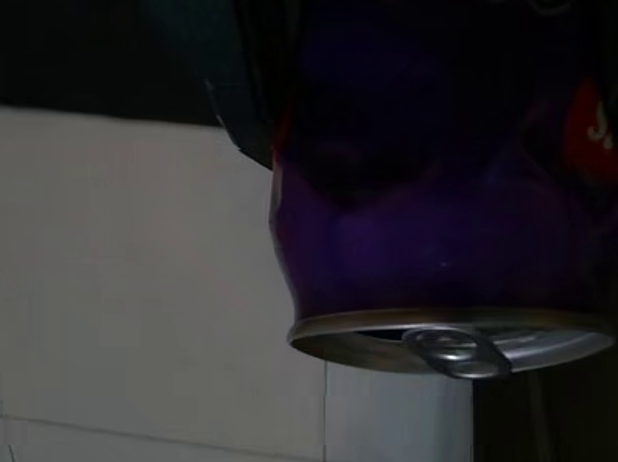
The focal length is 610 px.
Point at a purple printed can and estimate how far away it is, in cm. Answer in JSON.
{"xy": [446, 219], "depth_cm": 6.9}
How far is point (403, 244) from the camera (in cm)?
7.0
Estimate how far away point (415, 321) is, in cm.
7.2
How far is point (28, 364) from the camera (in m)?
0.87
